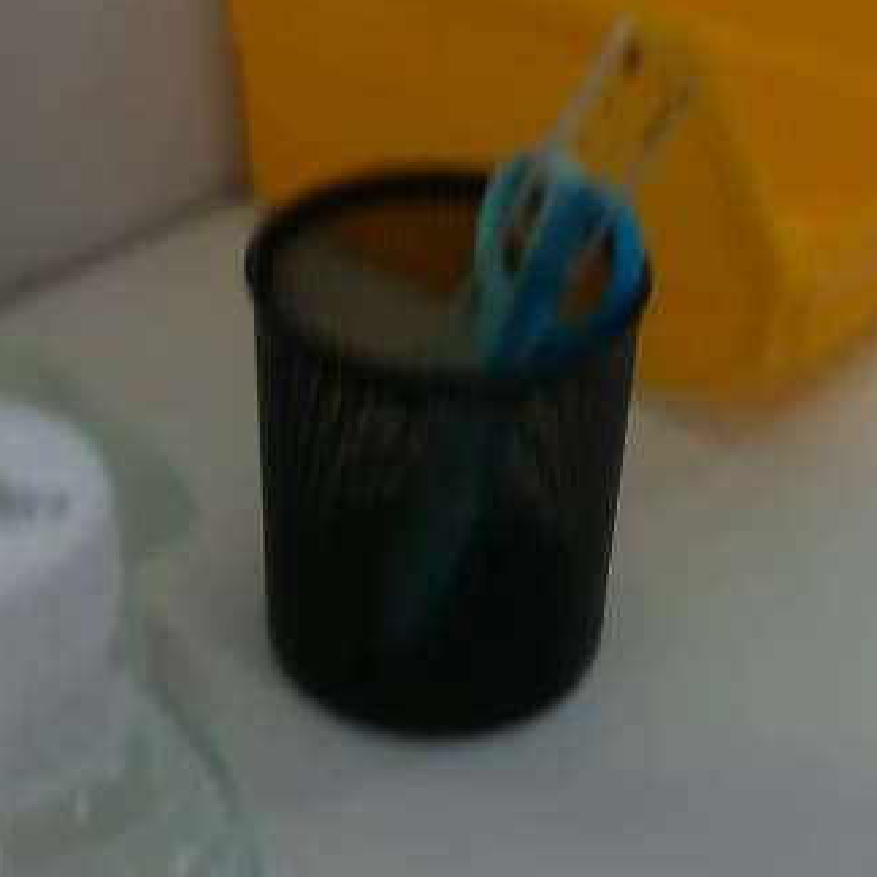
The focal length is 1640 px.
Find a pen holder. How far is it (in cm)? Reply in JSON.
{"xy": [439, 493], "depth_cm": 32.7}
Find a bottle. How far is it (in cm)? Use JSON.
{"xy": [6, 845], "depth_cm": 16.3}
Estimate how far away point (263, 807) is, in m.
0.347
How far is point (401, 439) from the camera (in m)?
0.318
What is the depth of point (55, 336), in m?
0.483
